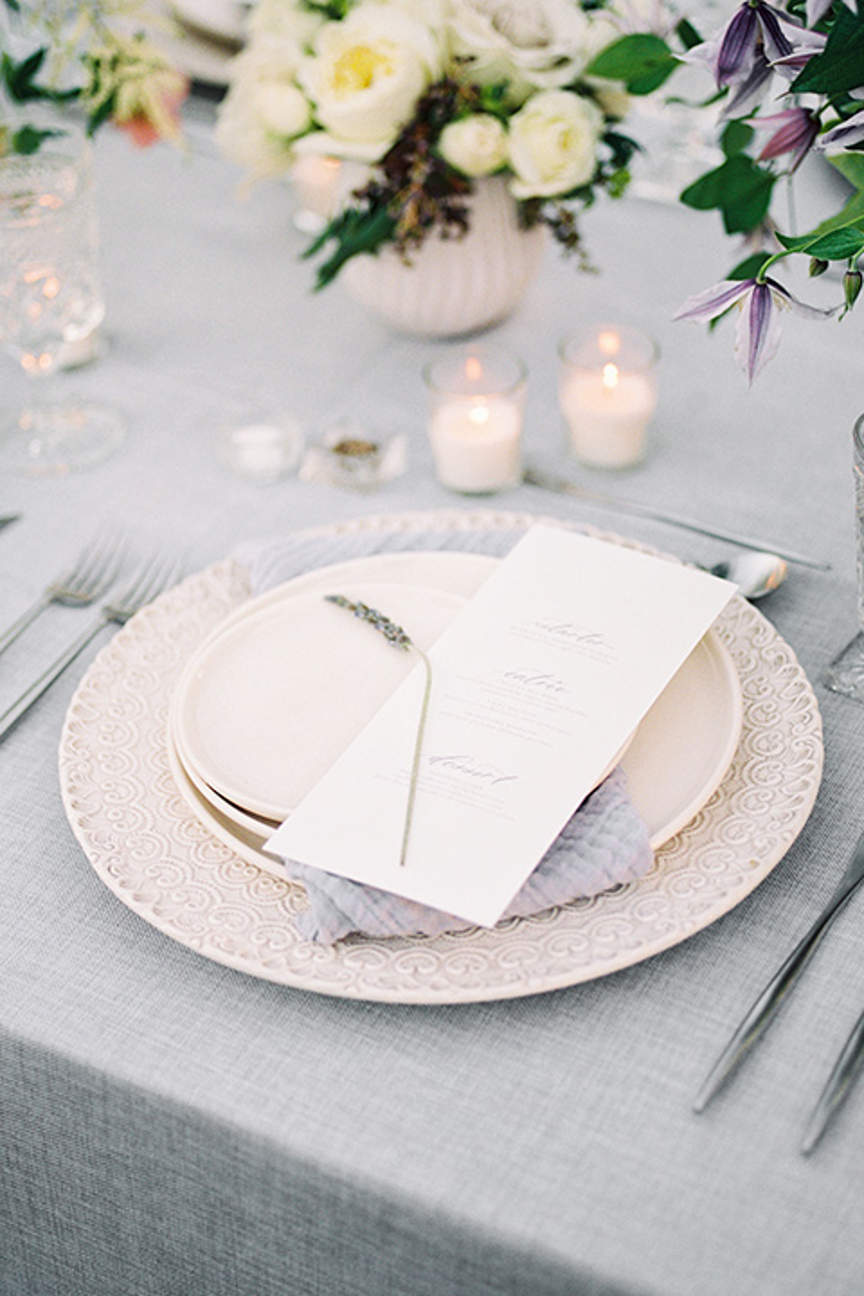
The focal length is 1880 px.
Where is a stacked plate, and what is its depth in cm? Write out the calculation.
Location: (351, 672)
Edges: (173, 693), (740, 710)
Span in the image = √((740 − 173)² + (710 − 693)²) = 567 px
Physical span ≈ 23.7 cm
Distance from the camera = focal length × physical span / span in the image = 1880 × 23.7 / 567 = 78.6 cm
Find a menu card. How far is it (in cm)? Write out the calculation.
Location: (504, 724)
Edges: (353, 875), (666, 562)
Span in the image = √((666 − 353)² + (875 − 562)²) = 443 px
Physical span ≈ 17.7 cm
Distance from the camera = focal length × physical span / span in the image = 1880 × 17.7 / 443 = 75.1 cm
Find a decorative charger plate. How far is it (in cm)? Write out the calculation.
Location: (411, 965)
Edges: (65, 803), (794, 836)
Span in the image = √((794 − 65)² + (836 − 803)²) = 730 px
Physical span ≈ 28.5 cm
Distance from the camera = focal length × physical span / span in the image = 1880 × 28.5 / 730 = 73.4 cm
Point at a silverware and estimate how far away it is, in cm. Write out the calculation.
Location: (659, 515)
Edges: (522, 476), (828, 569)
Span in the image = √((828 − 522)² + (569 − 476)²) = 320 px
Physical span ≈ 17.0 cm
Distance from the camera = focal length × physical span / span in the image = 1880 × 17.0 / 320 = 99.9 cm
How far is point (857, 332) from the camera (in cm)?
108.4
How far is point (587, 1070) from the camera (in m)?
0.683
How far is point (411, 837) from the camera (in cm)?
70.9
